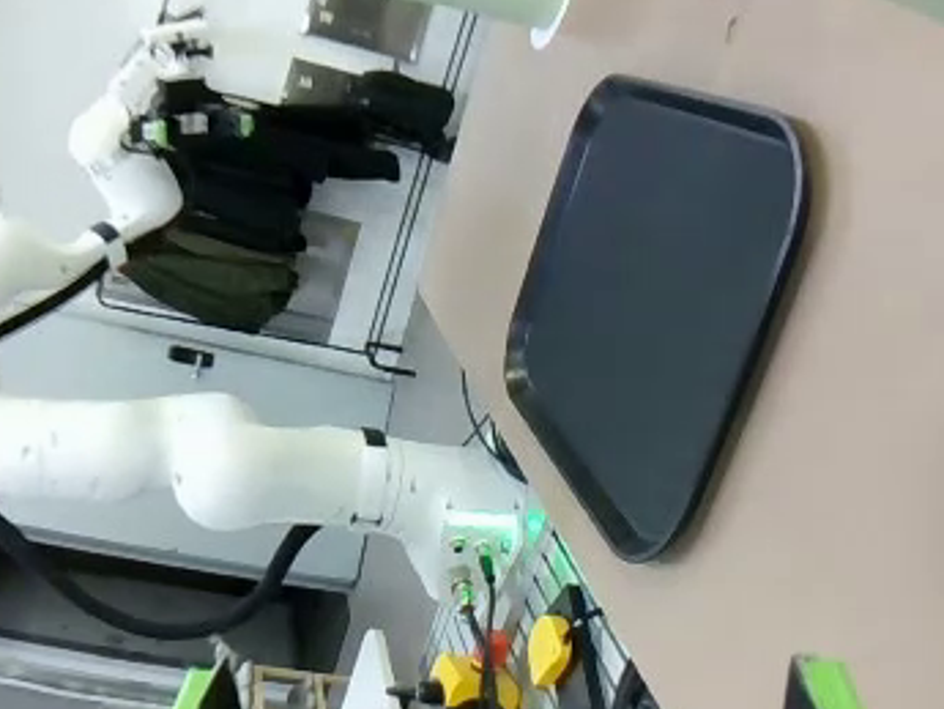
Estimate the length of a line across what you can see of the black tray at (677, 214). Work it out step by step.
Actual span ≈ 26.5 cm
Edges: (586, 506), (716, 99)
Span in the image = √((716 − 586)² + (506 − 99)²) = 427 px
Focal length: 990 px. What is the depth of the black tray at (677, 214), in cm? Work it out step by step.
Depth = focal length × actual span / span in the image = 990 × 26.5 / 427 = 61.4 cm
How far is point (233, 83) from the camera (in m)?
4.026
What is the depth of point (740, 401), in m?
0.492
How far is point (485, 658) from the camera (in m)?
1.029
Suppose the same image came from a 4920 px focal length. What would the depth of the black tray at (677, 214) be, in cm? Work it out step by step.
Depth = focal length × actual span / span in the image = 4920 × 26.5 / 427 = 305.3 cm
